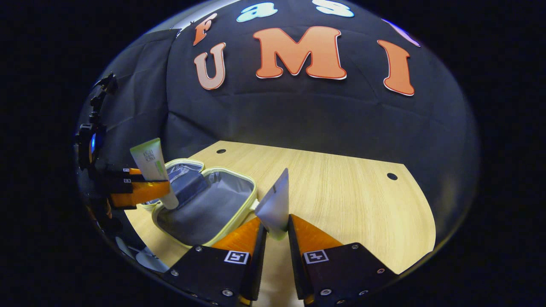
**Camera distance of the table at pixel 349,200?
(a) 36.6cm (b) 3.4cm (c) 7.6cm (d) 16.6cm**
(a)

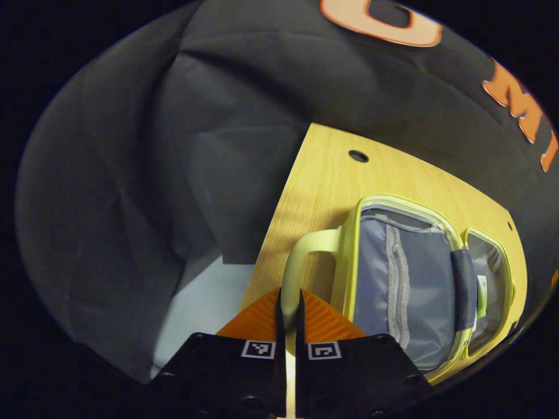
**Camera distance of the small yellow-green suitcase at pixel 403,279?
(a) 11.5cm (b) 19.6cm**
(b)

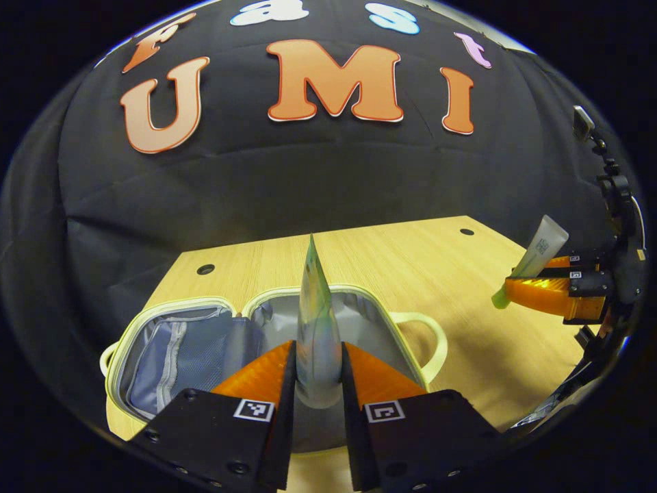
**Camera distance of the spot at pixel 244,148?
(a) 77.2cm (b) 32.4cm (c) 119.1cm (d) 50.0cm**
(d)

